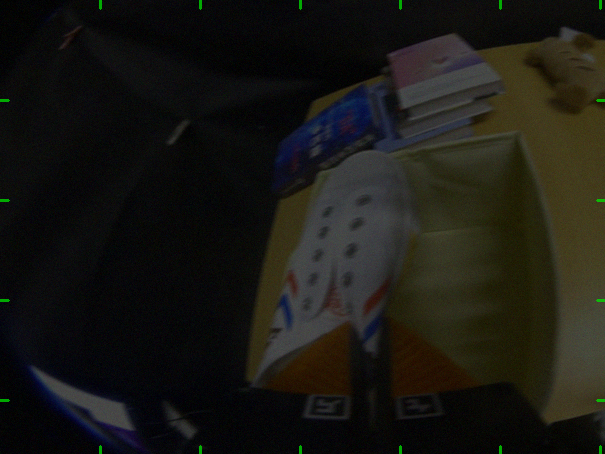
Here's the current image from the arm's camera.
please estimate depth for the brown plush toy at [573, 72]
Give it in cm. 19.6 cm
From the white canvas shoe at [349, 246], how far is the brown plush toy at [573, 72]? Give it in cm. 48.2 cm
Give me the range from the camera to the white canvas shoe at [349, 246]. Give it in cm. 15.3 cm
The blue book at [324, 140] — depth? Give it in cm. 53.5 cm
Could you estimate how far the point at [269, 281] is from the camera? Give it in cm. 55.4 cm
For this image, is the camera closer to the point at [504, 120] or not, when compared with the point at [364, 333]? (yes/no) no
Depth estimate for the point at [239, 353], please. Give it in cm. 81.8 cm
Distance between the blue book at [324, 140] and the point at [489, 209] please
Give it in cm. 36.9 cm
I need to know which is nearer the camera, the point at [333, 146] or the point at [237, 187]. the point at [333, 146]
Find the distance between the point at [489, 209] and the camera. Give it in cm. 26.2 cm
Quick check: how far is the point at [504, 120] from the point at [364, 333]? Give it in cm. 45.1 cm
